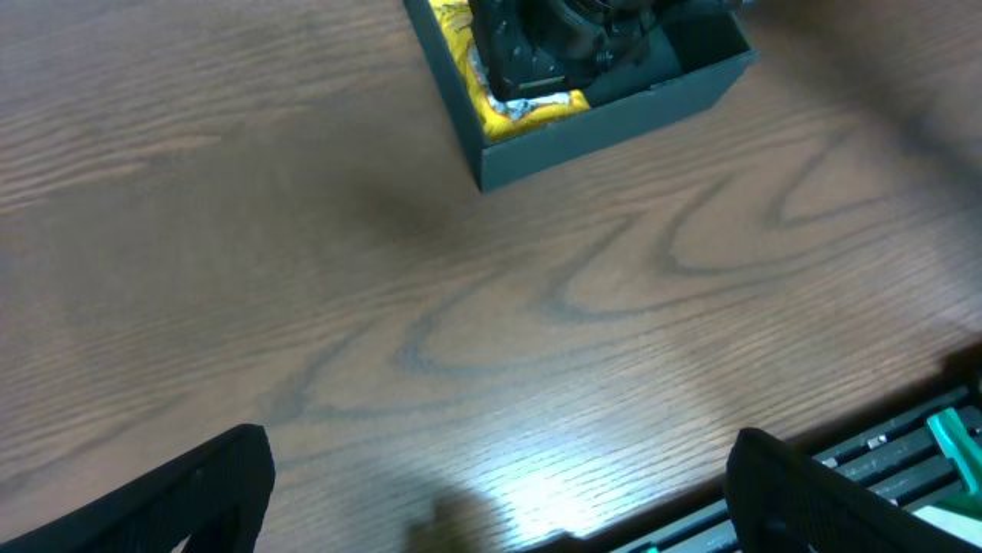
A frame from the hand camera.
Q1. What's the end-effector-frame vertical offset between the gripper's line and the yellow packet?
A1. 0.023 metres up

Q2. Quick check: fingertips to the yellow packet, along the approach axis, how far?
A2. about 0.270 metres

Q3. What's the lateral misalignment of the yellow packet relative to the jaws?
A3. 0.010 metres to the right

